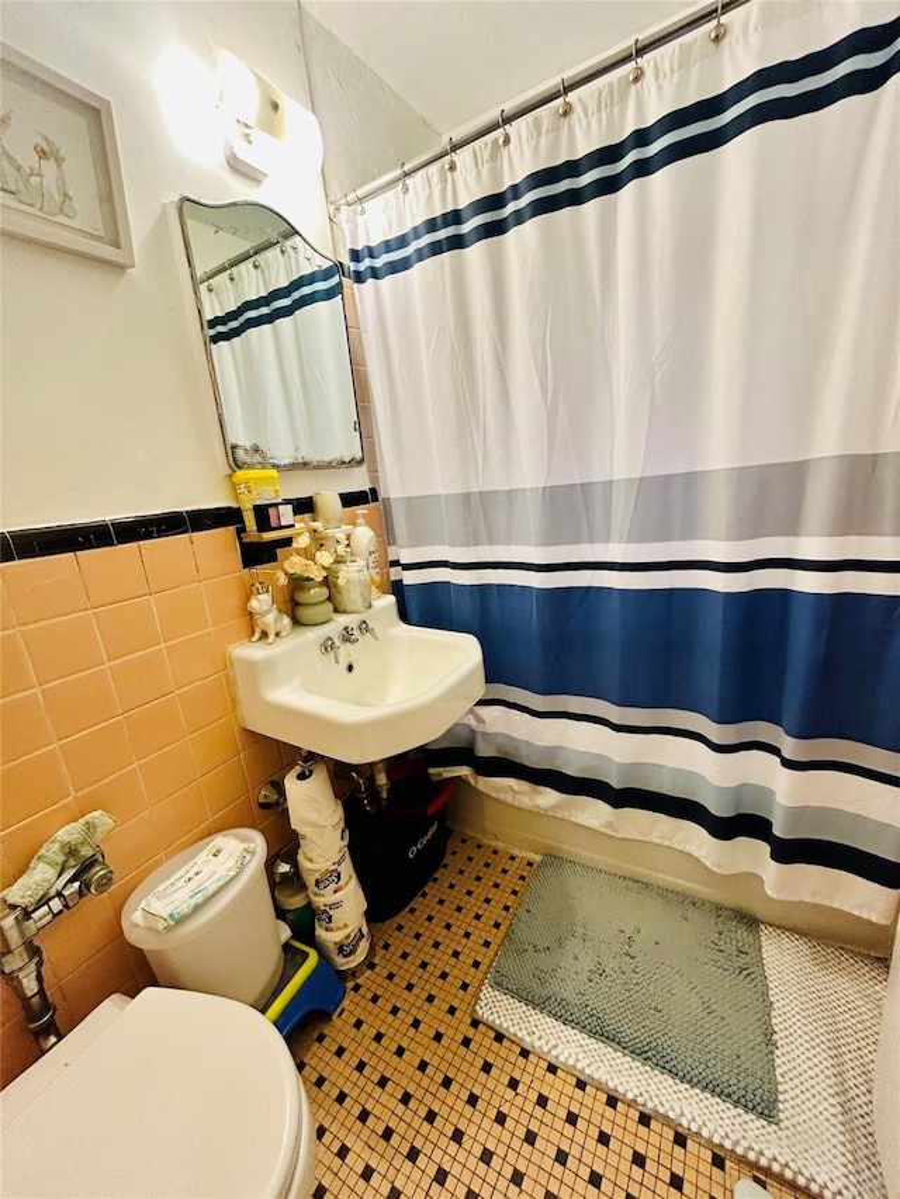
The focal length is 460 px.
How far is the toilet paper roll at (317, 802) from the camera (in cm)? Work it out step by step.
Opposite edges: (305, 763), (319, 828)
Physical size ≈ 15.7 cm
Size in pixels = √((319 − 305)² + (828 − 763)²) = 66 px
Depth = focal length × physical size ÷ size in pixels = 460 × 15.7 ÷ 66 = 109.4 cm
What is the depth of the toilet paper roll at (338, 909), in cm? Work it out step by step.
Opposite edges: (314, 916), (366, 904)
Physical size ≈ 13.4 cm
Size in pixels = √((366 − 314)² + (916 − 904)²) = 53 px
Depth = focal length × physical size ÷ size in pixels = 460 × 13.4 ÷ 53 = 116.3 cm
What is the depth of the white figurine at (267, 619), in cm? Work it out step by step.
Opposite edges: (269, 588), (269, 644)
Physical size ≈ 12.8 cm
Size in pixels = 644 − 588 = 56 px
Depth = focal length × physical size ÷ size in pixels = 460 × 12.8 ÷ 56 = 105.1 cm
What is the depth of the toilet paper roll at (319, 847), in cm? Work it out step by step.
Opposite edges: (298, 844), (348, 844)
Physical size ≈ 11.9 cm
Size in pixels = 348 − 298 = 50 px
Depth = focal length × physical size ÷ size in pixels = 460 × 11.9 ÷ 50 = 109.5 cm
